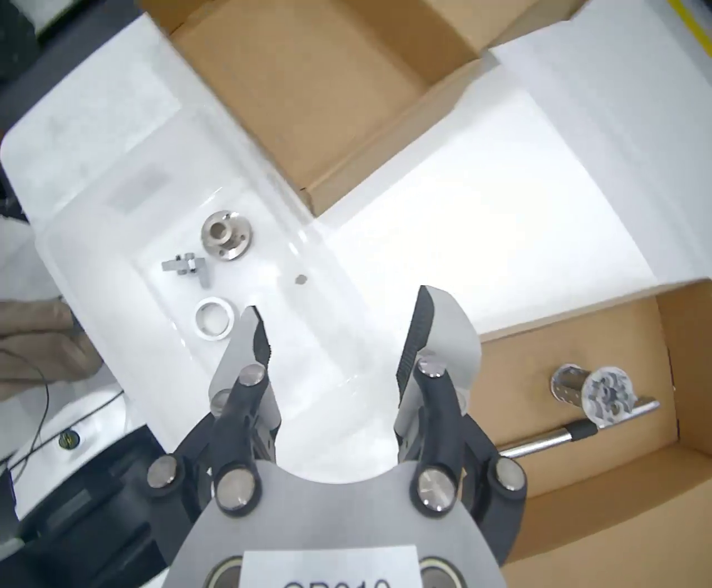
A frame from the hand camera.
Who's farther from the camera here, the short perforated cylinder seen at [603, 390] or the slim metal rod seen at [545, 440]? The slim metal rod
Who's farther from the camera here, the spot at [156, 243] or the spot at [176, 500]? The spot at [156, 243]
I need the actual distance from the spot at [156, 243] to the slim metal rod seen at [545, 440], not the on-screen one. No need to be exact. 19 inches
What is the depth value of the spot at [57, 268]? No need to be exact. 12 inches
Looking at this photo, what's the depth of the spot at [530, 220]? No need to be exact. 12 inches
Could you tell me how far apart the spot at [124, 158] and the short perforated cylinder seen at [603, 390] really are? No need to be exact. 23 inches
